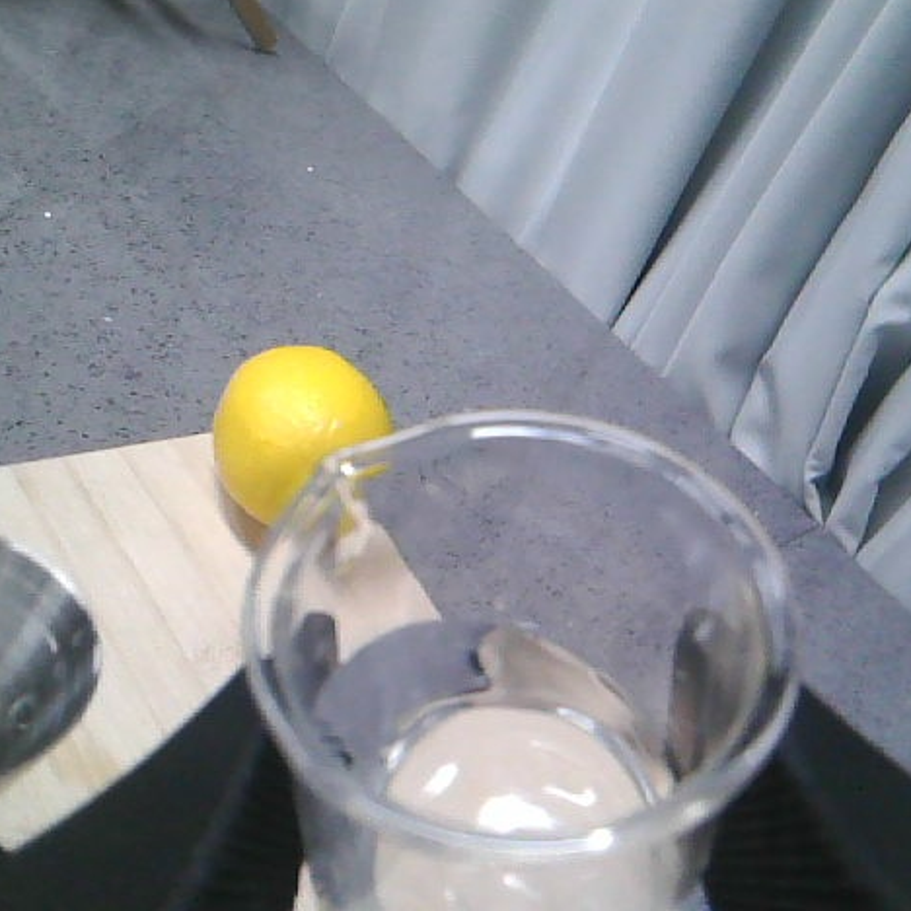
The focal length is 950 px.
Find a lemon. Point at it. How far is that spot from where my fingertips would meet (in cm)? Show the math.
Where the fingertips would meet: at (522, 681), depth ≈ 11.7 cm
Lemon: at (296, 403), depth ≈ 33.9 cm
Forward = object depth - fingertip depth = 33.9 - 11.7 = 22.2 cm
Right of the fingertips ≈ -7.9 cm
Down from the fingertips ≈ -3.8 cm
Straight-line distance = sqrt(forward^2 + right^2 + down^2) = sqrt(22.2^2 + (-7.9)^2 + (-3.8)^2) = 23.9 cm
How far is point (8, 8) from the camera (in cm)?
66.0
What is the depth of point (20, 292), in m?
0.442
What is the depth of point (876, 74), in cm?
53.8
